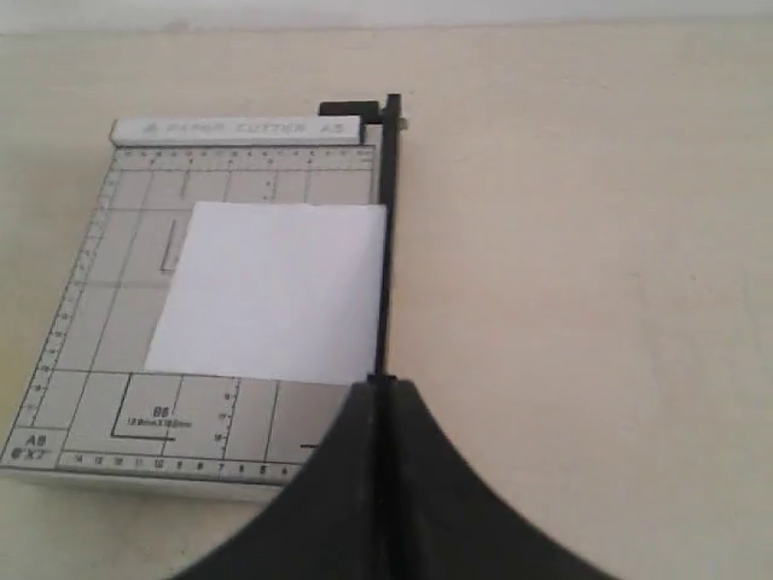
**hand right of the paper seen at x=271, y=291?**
Yes

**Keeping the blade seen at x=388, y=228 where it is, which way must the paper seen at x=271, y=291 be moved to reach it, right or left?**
right

